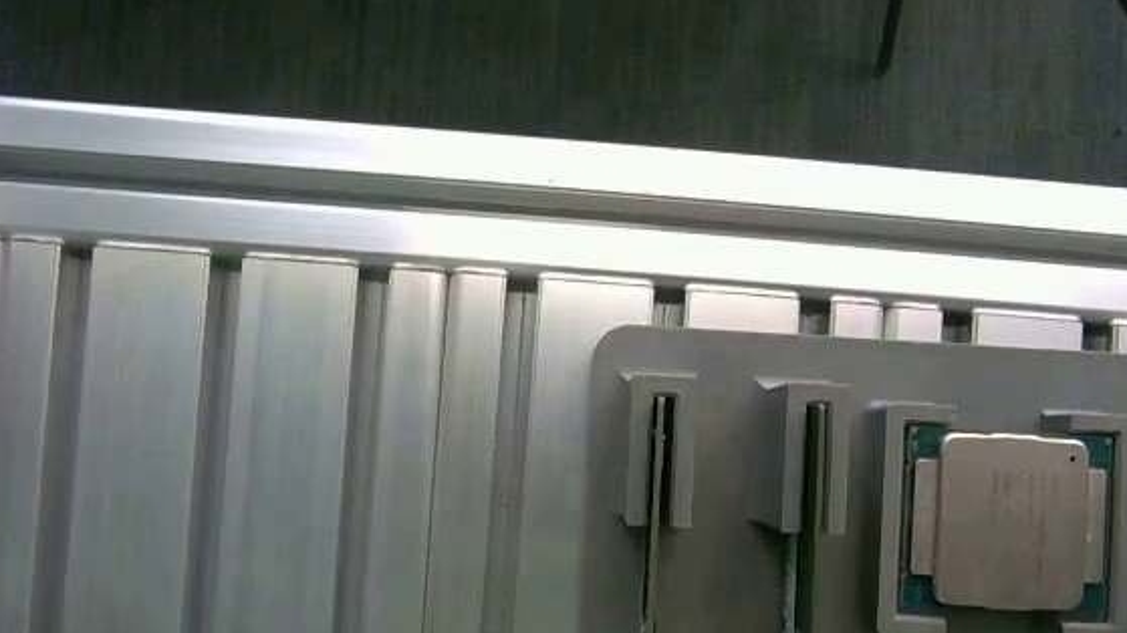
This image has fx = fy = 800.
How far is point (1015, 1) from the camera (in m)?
1.08
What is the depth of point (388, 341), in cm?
21.1
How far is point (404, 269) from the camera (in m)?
0.21
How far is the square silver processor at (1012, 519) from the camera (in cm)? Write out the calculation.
Physical size ≈ 4.3 cm
Edges: (1008, 610), (1017, 437)
Size in pixels = √((1017 - 1008)² + (610 - 437)²) = 173 px
Distance = focal length · physical size / size in pixels = 800 · 4.3 / 173 = 19.9 cm
